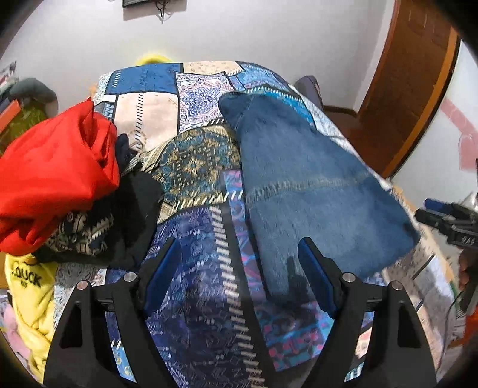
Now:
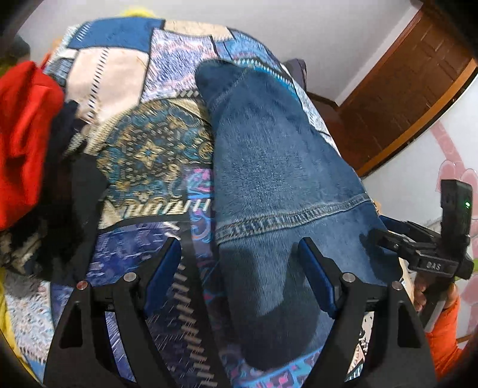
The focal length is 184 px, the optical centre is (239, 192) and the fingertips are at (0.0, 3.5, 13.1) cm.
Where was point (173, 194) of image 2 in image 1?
[215, 190]
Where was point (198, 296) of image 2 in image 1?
[237, 258]
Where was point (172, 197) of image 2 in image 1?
[214, 192]
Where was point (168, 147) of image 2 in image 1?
[208, 160]
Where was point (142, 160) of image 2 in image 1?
[189, 171]
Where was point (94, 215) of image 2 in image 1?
[153, 212]
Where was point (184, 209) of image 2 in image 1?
[224, 198]
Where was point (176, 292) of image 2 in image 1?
[219, 255]
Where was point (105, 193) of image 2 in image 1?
[161, 197]
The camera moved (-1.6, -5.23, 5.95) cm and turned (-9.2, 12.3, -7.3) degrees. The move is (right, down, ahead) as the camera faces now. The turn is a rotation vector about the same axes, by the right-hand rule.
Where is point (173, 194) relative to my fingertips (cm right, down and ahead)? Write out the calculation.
In image 1: (215, 190)
Lens distortion: small
Corrected for the turn = (215, 190) rotated by (9.2, -12.3, 7.3) degrees = (175, 153)
Disparity in y = 153 − 194 = -41 px
Pixels from centre = 153 − 192 = -39 px
Depth = (focal length × move down − pixels from centre × move ahead) / disparity = (184 × (-5.23) − (-39) × 5.95) / (-41) = (-962.32 − (-232.05)) / (-41) = -730.27 / (-41) = 17.8 cm
Right of the camera ≈ -6.7 cm
Down from the camera ≈ 0.2 cm
From the fingertips = (right, down, depth) − fingertips = (-6.7, 0.2, 17.8) − (0.0, 3.5, 13.1) = (-6.7, -3.3, 4.7) cm
Between the fingers? no
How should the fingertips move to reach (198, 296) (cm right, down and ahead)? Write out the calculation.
In image 1: (237, 258)
Lens distortion: too large to triangulate
Depth ≈ 13.6 cm
Right of the camera ≈ -3.5 cm
Down from the camera ≈ 8.9 cm
From the fingertips = (right, down, depth) − fingertips = (-3.5, 8.9, 13.6) − (0.0, 3.5, 13.1) = (-3.5, 5.4, 0.5) cm
Between the fingers? no
